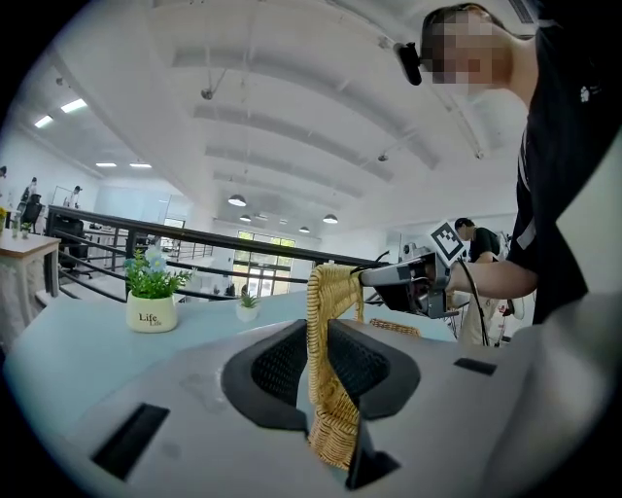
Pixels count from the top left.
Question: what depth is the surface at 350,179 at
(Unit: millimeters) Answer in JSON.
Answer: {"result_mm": 4443}

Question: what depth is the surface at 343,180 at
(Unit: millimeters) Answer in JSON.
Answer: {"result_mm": 4546}

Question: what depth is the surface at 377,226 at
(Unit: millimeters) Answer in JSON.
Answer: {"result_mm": 4488}

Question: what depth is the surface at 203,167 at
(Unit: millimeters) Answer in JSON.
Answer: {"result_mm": 3570}

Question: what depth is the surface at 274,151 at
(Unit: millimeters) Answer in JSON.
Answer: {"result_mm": 3578}

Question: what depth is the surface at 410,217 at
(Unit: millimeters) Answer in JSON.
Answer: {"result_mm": 3464}

